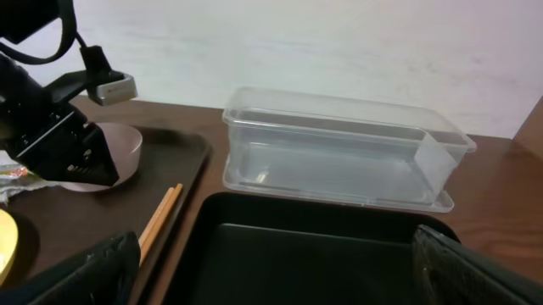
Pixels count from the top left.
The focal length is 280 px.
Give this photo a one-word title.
Tabletop

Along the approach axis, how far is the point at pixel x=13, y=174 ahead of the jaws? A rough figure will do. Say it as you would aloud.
Twenty-one centimetres

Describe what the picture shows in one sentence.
A black robotic gripper is at a pale bowl on a dark tray with two wooden sticks, beside a clear plastic container and a black bin on a brown wooden table against a white wall.

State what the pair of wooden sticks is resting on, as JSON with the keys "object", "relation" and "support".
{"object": "pair of wooden sticks", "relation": "on", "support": "dark tray"}

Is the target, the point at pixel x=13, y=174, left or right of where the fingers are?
Left

